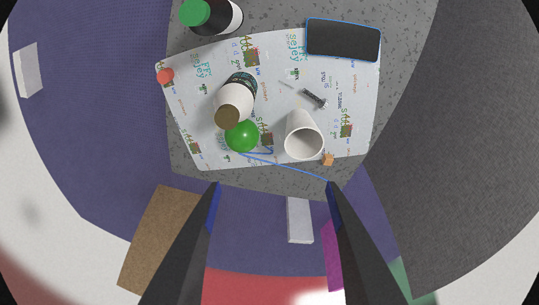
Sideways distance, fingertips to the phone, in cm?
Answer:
11.9 right
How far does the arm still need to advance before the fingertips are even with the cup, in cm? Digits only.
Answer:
21.7
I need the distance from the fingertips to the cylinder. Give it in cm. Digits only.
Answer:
30.6
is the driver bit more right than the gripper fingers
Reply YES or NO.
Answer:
YES
